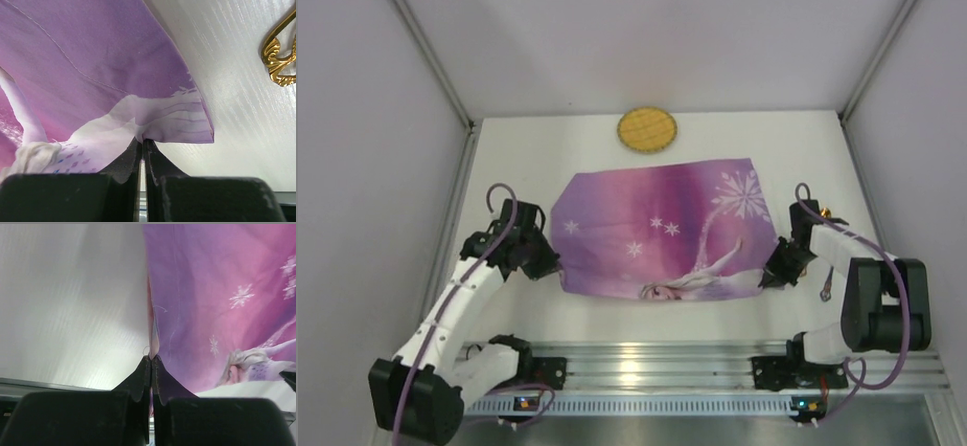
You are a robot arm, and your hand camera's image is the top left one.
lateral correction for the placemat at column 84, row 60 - Left.
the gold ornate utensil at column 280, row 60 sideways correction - Right by 5.7 cm.
